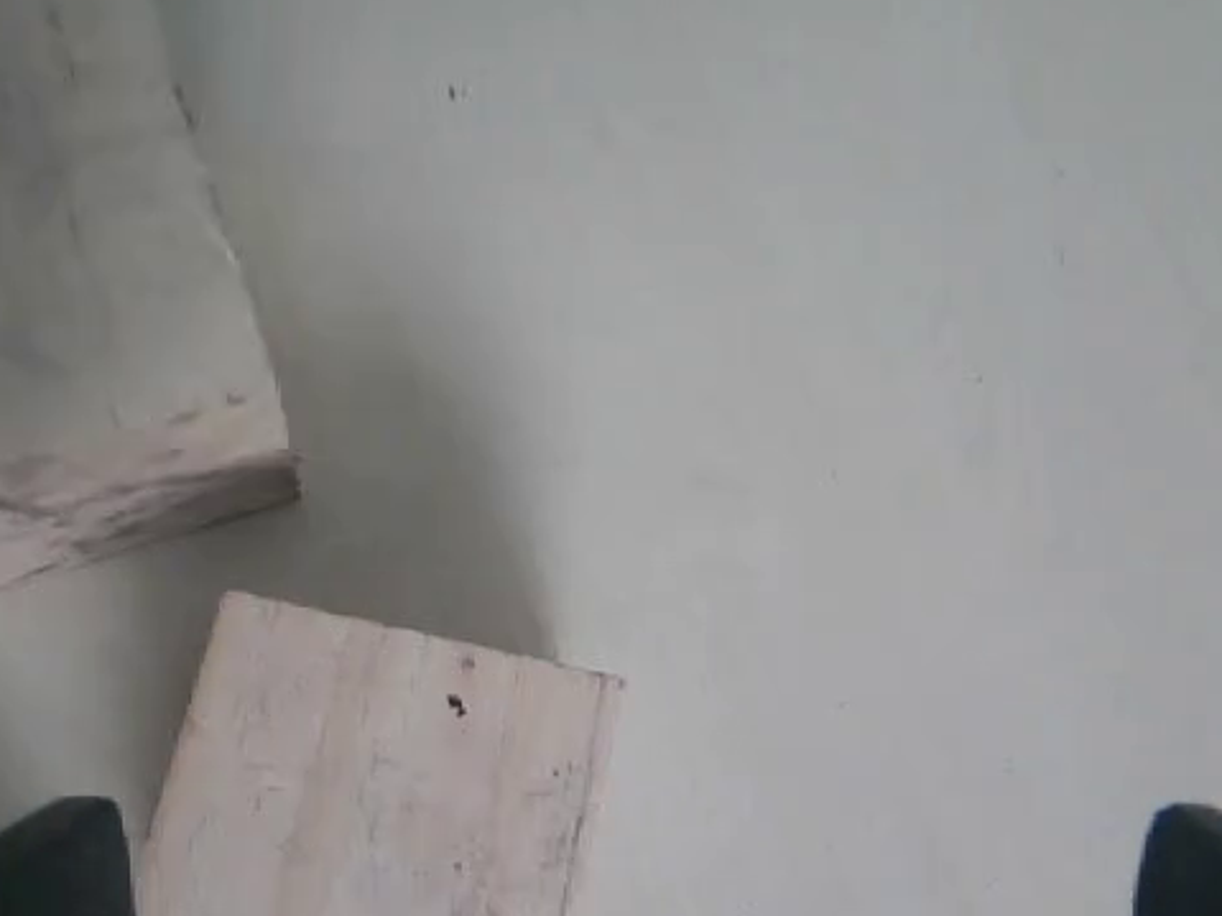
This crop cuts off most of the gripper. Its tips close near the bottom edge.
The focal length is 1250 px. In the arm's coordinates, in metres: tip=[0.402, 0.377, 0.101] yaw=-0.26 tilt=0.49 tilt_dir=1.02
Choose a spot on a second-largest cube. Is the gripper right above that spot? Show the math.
Second-largest cube: at (381, 871)
Spot straight below the gripper: (564, 824)
Error right in the picture ≈ -0.023 m
Error up in the picture ≈ -0.006 m
Picture right, in the arm's axes = (cos(yaw), sin(yaw)) = (cos(-0.26), sin(-0.26)) = (0.966, -0.257)
Picture up, in the arm's axes = (-sin(yaw), cos(yaw)) = (0.257, 0.966)
Move = error right × picture right + error up × picture up = -0.023 × (0.966, -0.257) + (-0.006) × (0.257, 0.966) = (-0.024, 0.000) m
Goal = tip + move = (0.402, 0.377) + (-0.024, 0.000) = (0.378, 0.377) m
Length of the move = √((-0.024)² + 0.000²) = 0.024 m
Lined up (within 0.02 m)? 0.024 ≥ 0.02, so no
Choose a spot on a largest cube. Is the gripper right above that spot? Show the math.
Largest cube: at (11, 287)
Spot straight below the gripper: (564, 824)
Error right in the picture ≈ -0.073 m
Error up in the picture ≈ 0.067 m
Picture right, in the arm's axes = (cos(yaw), sin(yaw)) = (cos(-0.26), sin(-0.26)) = (0.966, -0.257)
Picture up, in the arm's axes = (-sin(yaw), cos(yaw)) = (0.257, 0.966)
Move = error right × picture right + error up × picture up = -0.073 × (0.966, -0.257) + 0.067 × (0.257, 0.966) = (-0.053, 0.083) m
Goal = tip + move = (0.402, 0.377) + (-0.053, 0.083) = (0.349, 0.460) m
Length of the move = √((-0.053)² + 0.083²) = 0.098 m
Lined up (within 0.02 m)? 0.098 ≥ 0.02, so no
